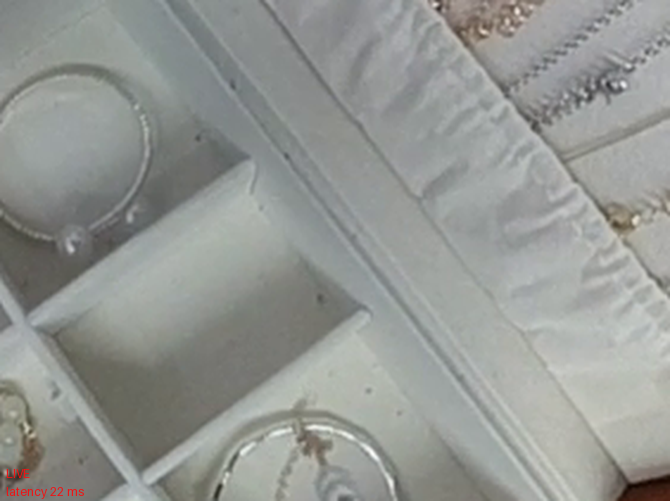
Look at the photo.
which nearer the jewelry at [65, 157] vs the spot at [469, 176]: spot at [469, 176]
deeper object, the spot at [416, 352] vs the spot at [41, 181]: spot at [41, 181]
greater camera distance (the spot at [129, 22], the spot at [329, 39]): spot at [129, 22]
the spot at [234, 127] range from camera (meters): 0.225
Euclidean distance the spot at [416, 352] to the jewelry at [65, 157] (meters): 0.130
